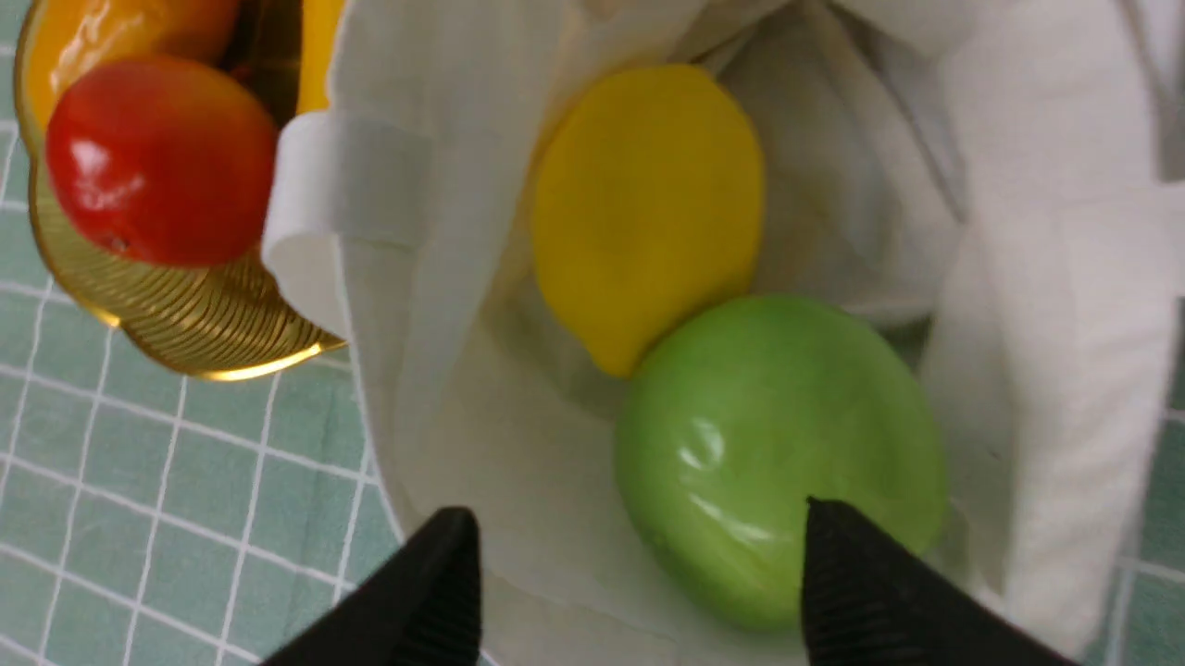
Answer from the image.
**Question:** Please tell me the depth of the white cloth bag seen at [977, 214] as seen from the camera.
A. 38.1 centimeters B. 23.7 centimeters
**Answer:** B. 23.7 centimeters

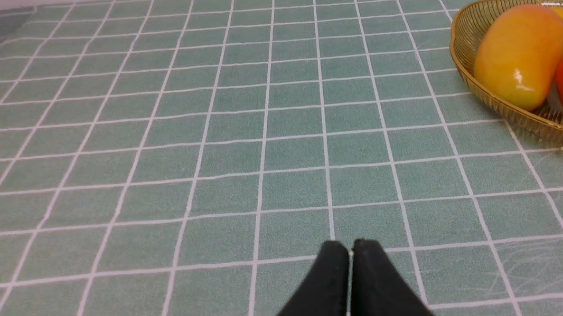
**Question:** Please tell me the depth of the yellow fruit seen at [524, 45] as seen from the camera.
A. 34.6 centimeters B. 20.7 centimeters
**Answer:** A. 34.6 centimeters

